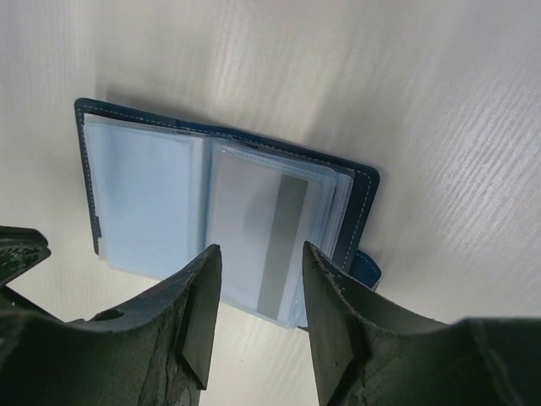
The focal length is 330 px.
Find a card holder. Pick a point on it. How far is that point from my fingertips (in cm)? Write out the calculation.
Where the fingertips would meet: at (262, 250), depth ≈ 14.9 cm
Card holder: at (175, 186), depth ≈ 17.1 cm
Forward = object depth − fingertip depth = 17.1 − 14.9 = 2.2 cm
Right of the fingertips ≈ -4.5 cm
Down from the fingertips ≈ -3.0 cm
Straight-line distance = √(forward² + right² + down²) = √(2.2² + (-4.5)² + (-3.0)²) = 5.8 cm
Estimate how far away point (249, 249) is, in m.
0.176
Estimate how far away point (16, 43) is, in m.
0.194
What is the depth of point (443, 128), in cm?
13.1
